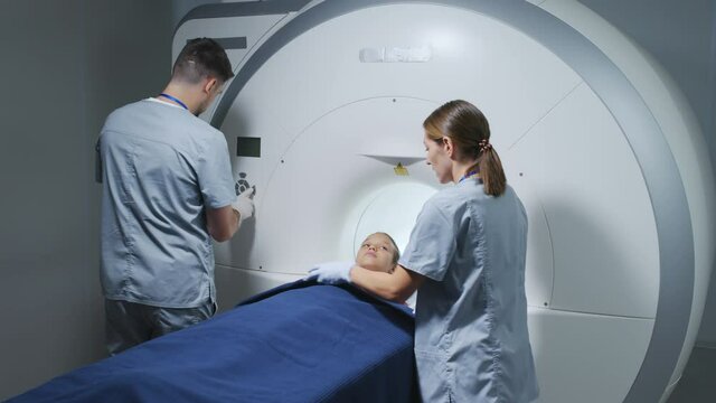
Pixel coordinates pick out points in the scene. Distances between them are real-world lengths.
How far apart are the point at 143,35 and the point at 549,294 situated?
174 centimetres

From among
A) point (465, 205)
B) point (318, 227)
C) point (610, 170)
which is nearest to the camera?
point (465, 205)

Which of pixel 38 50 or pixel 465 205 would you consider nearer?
pixel 465 205

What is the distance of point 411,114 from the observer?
1.84m

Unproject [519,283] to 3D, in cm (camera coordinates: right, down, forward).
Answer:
(33, 17, 146)

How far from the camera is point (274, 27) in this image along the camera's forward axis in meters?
2.08

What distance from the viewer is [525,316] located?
1480mm

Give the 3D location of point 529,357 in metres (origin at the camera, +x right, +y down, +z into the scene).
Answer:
(0.35, 0.32, 1.48)

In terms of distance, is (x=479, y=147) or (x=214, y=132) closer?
(x=479, y=147)

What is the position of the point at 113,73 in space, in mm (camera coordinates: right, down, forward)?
(-838, -439, 2479)

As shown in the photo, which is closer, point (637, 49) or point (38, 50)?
point (637, 49)

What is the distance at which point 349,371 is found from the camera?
53.0 inches

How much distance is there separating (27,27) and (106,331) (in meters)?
0.95

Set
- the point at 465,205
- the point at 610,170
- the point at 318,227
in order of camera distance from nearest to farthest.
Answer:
the point at 465,205, the point at 610,170, the point at 318,227

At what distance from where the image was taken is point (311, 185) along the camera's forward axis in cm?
200

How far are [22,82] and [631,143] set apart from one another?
1674 millimetres

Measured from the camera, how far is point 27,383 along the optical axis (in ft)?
7.16

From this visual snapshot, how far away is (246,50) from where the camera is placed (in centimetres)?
213

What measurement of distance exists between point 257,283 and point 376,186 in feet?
1.57

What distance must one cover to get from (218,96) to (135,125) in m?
0.52

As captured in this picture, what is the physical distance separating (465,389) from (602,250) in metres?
0.52

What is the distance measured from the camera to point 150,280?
1697 mm

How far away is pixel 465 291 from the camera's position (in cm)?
138
